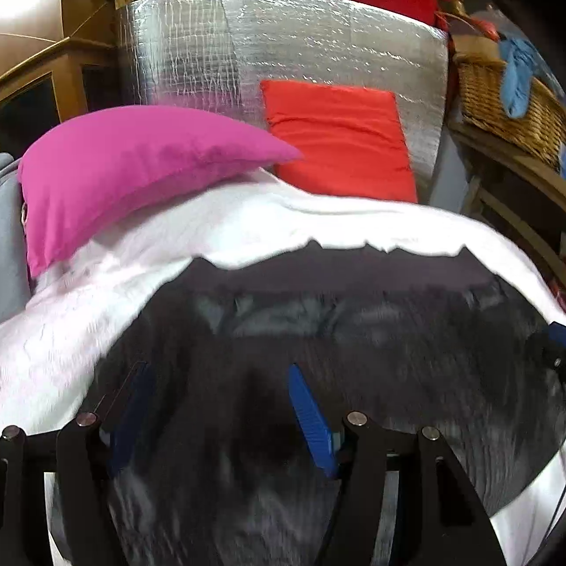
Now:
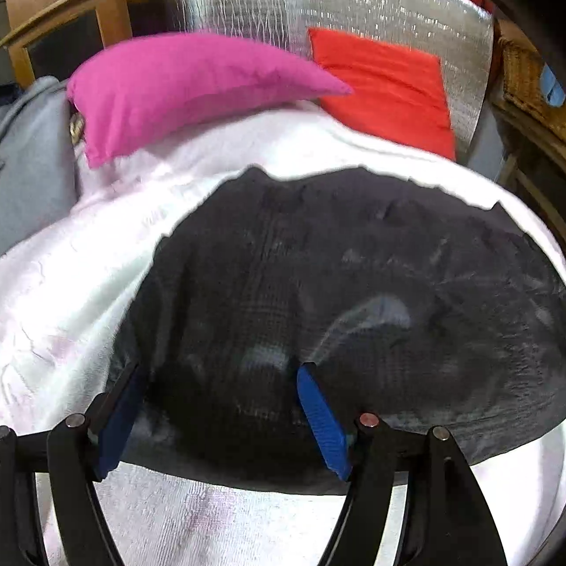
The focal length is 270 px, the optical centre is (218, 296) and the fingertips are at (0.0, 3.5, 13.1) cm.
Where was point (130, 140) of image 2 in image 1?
[66, 246]
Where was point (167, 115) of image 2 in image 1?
[105, 211]
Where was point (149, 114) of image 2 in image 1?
[85, 214]
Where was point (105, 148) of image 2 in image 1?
[44, 255]
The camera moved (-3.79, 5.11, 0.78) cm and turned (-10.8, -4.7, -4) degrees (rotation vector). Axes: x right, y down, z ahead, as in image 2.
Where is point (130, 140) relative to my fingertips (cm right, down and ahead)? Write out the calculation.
Same point in image 1: (66, 246)
Lens distortion: too large to triangulate
Depth ~ 24.9 cm
Right of the camera ~ -9.7 cm
Down from the camera ~ -17.1 cm
Offset = (right, down, depth) - fingertips = (-9.7, -17.1, 24.9) - (0.0, 3.5, 13.1) = (-9.7, -20.6, 11.8) cm
Is that point where the fingertips would close? no
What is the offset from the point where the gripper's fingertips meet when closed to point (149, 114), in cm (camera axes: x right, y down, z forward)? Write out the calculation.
Same point in image 1: (85, 214)
Lens distortion: noticeable, but triangulation still works here
With the camera's turn undone = (85, 214) rotated by (10.8, 4.7, 4) degrees = (110, 150)
Parallax in x = 110 - 149 = -39 px
Pixels from centre = 110 - 218 = -108 px
Depth = (focal length * move right - pixels from centre * move ahead) / parallax = (270 * (-3.79) - (-108) * 0.78) / (-39) = (-1023.3 - (-84.24)) / (-39) = -939.06 / (-39) = 24.1 cm
Right of the camera ~ -7.6 cm
Down from the camera ~ -20.1 cm
Offset = (right, down, depth) - fingertips = (-7.6, -20.1, 24.1) - (0.0, 3.5, 13.1) = (-7.6, -23.6, 11.0) cm
Is that point where the fingertips would close? no
